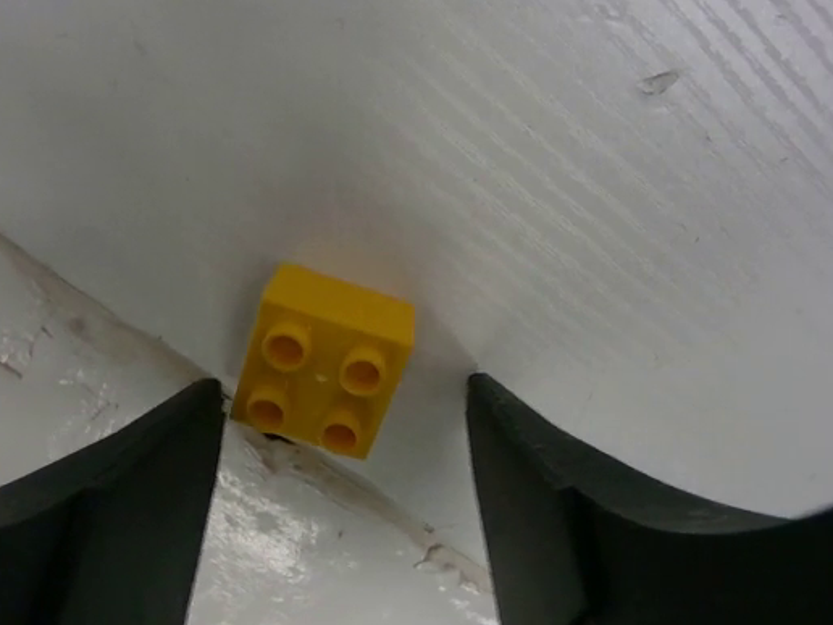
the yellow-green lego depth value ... 12.7 cm
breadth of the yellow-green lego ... 3.1 cm
